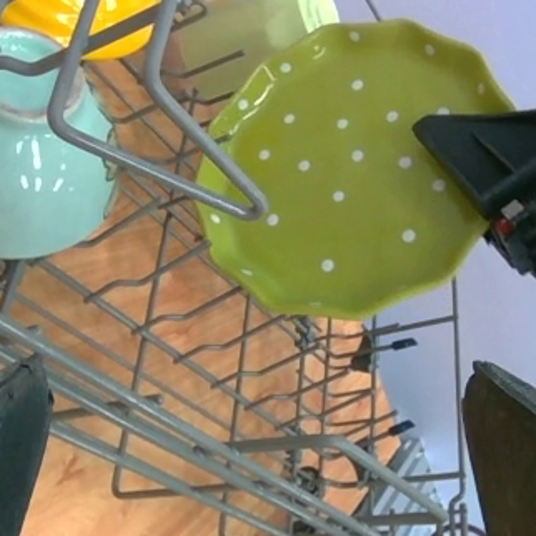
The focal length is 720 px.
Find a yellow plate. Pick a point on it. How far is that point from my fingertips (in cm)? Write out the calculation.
Where the fingertips would meet: pixel (256, 370), depth ≈ 14.9 cm
Yellow plate: pixel (370, 230), depth ≈ 41.6 cm
Forward = object depth - fingertip depth = 41.6 - 14.9 = 26.7 cm
Right of the fingertips ≈ 6.3 cm
Down from the fingertips ≈ -4.9 cm
Straight-line distance = sqrt(forward^2 + right^2 + down^2) = sqrt(26.7^2 + 6.3^2 + (-4.9)^2) = 27.9 cm
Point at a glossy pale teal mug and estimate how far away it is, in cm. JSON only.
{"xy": [17, 188], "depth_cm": 31.5}
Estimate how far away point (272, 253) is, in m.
0.43
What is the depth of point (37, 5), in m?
0.39
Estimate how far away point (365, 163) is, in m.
0.43
